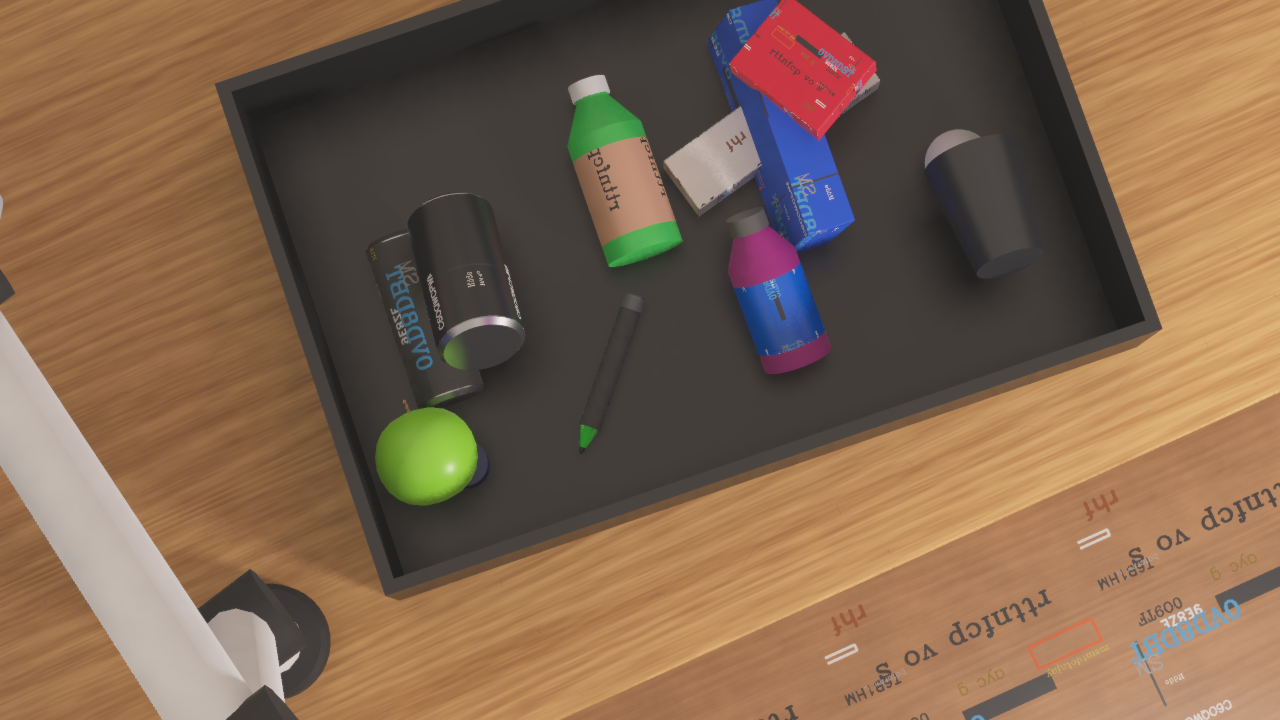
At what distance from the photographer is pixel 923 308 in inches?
90.36

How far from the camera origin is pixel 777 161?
7.319 ft

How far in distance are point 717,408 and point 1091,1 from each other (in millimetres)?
434

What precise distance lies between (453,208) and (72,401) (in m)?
0.34

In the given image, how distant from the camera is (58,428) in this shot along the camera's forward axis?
1.79 m

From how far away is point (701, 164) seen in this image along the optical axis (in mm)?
2274

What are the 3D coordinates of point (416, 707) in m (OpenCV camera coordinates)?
(-0.171, 0.265, 2.268)

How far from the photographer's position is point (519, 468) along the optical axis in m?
2.28

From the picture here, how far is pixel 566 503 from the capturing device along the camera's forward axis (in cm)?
228.1

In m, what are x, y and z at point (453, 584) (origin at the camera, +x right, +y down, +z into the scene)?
(-0.143, 0.172, 2.278)

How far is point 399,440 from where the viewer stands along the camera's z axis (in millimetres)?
2185

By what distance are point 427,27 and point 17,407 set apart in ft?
1.79

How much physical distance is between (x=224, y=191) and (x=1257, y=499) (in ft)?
3.71

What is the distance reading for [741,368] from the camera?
2291mm
